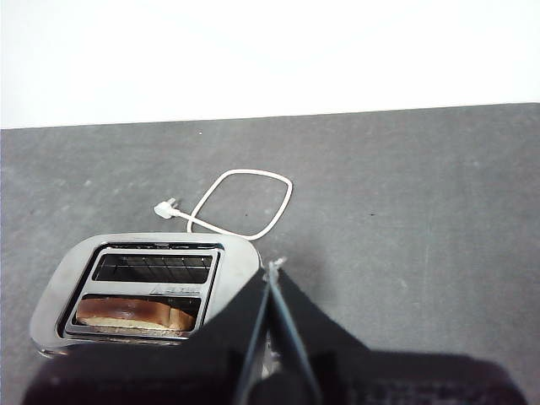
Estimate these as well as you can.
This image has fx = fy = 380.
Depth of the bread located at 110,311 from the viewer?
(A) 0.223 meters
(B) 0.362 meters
B
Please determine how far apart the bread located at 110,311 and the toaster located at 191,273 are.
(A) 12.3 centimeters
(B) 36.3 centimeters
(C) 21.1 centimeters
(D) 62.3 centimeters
A
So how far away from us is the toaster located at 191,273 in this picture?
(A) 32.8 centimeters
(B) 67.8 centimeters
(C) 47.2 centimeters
C
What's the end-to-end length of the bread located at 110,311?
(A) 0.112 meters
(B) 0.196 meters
A
